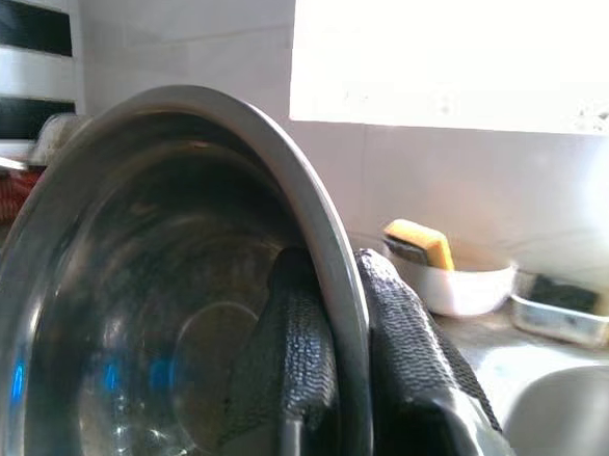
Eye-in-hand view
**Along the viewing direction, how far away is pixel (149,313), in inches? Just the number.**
6.0

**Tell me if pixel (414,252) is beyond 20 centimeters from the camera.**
yes

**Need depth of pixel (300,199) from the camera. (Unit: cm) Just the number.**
7.4

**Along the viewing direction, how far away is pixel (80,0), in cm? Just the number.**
92.9

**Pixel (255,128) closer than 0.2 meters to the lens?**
yes

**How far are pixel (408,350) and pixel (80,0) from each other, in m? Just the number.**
1.139

